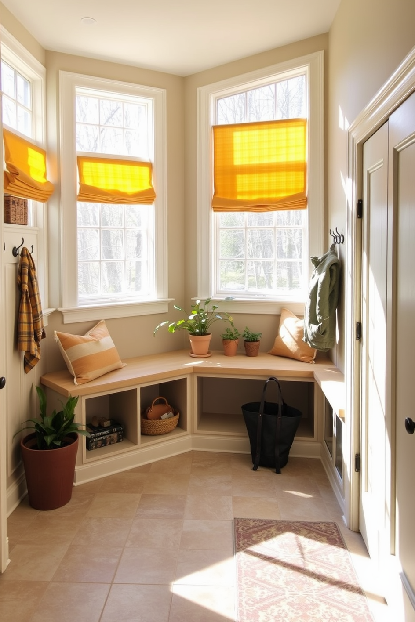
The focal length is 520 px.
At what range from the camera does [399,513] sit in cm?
213

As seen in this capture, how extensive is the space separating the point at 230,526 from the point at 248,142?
3.00 m

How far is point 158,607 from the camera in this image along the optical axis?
2.33 m

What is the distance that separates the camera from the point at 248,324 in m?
4.54

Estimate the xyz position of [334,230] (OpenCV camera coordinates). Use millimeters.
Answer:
(928, -586, 3811)

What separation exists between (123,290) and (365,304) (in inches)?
92.5

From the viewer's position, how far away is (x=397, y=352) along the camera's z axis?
7.04ft

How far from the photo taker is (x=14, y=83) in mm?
3673

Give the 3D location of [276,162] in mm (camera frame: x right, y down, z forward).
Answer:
(572, -1227, 4311)

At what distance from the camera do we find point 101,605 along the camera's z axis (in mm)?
2350

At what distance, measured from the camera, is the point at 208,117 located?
4564mm

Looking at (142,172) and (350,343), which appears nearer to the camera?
(350,343)

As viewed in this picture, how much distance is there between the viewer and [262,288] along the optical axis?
14.9 feet

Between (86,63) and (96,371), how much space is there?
96.5 inches

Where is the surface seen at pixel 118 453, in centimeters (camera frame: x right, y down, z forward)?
(-64, 103, 380)

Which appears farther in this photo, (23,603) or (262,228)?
(262,228)

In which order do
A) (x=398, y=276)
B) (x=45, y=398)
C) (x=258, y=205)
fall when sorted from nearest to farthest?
(x=398, y=276) < (x=45, y=398) < (x=258, y=205)

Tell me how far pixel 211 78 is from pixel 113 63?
0.84m

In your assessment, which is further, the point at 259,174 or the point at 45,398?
the point at 259,174

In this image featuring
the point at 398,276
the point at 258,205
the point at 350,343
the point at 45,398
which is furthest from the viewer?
the point at 258,205

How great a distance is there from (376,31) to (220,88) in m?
2.22

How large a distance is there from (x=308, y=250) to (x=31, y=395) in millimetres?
2374

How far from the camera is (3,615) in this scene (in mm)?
2287
